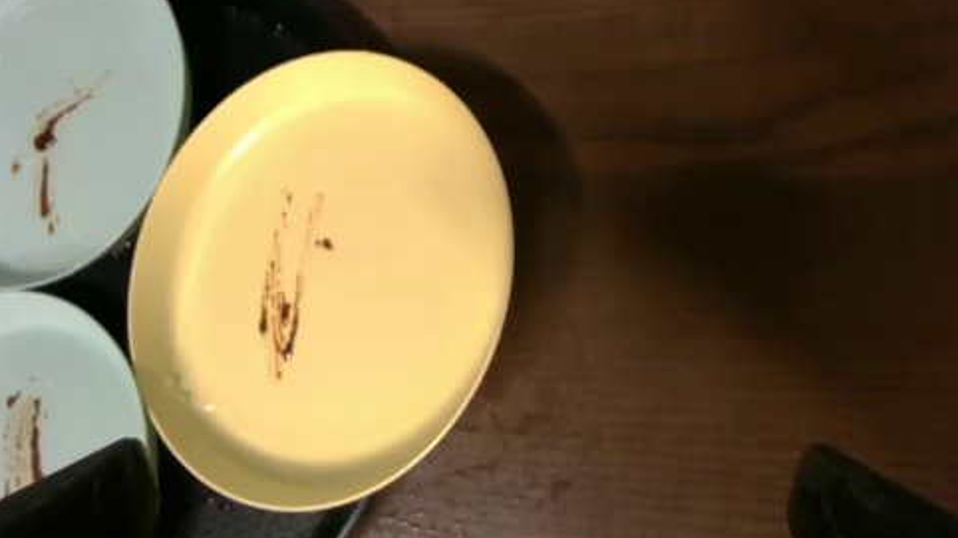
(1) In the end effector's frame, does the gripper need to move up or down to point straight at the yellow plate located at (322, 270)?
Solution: down
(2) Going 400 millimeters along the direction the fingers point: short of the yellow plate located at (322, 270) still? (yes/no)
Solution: no
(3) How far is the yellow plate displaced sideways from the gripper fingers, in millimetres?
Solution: 63 millimeters left
